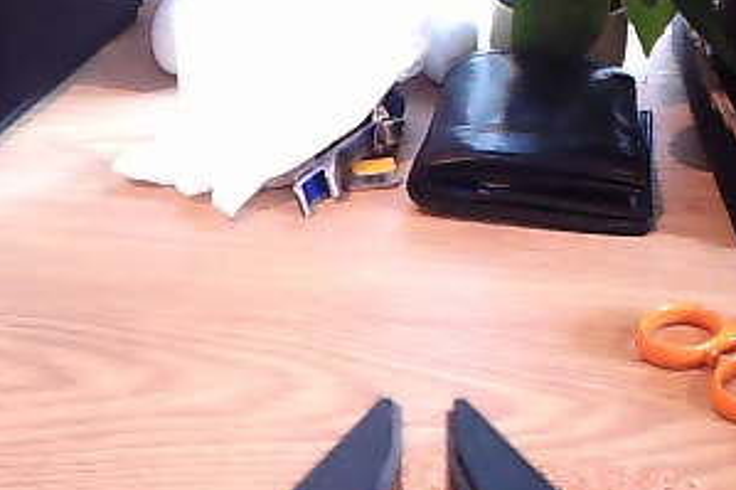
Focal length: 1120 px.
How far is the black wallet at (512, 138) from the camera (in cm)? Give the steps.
Real span ~ 8.8 cm
Endpoints: (429, 130), (652, 154)
Span in pixels = sqrt((652 - 429)**2 + (154 - 130)**2) = 224 px
Depth = focal length * real span / span in pixels = 1120 * 8.8 / 224 = 44.0 cm
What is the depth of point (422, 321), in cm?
37.9
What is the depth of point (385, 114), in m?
0.46
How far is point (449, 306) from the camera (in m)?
0.39
